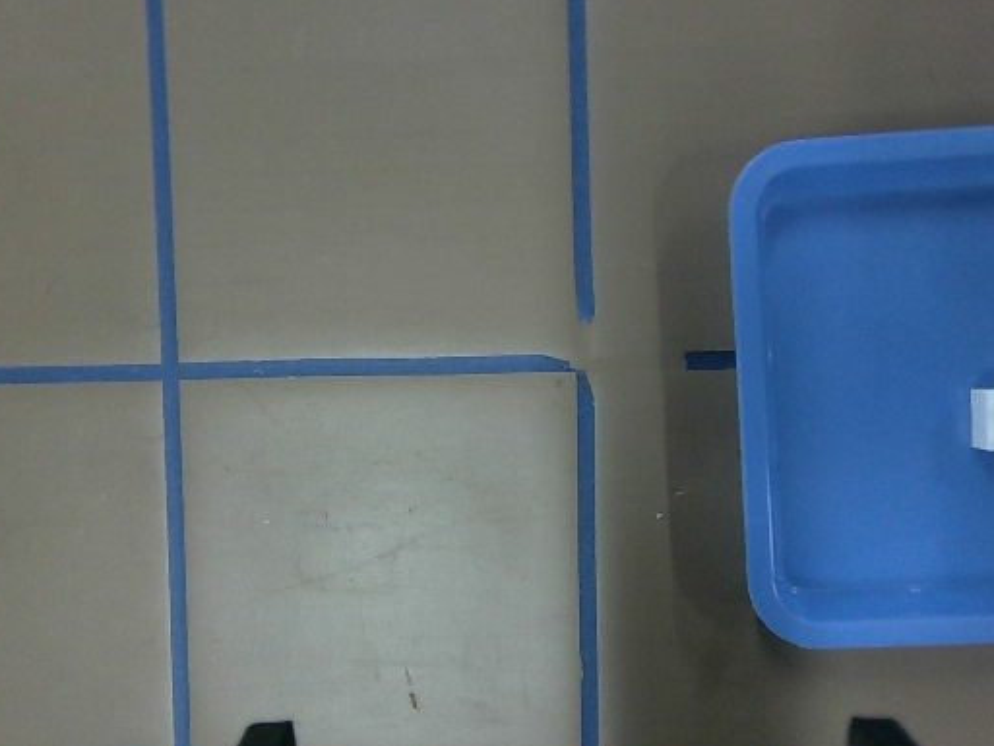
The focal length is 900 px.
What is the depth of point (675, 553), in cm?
51.2
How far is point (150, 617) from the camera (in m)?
0.536
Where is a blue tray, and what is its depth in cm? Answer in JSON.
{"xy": [917, 268], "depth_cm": 49.4}
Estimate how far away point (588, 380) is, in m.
0.511
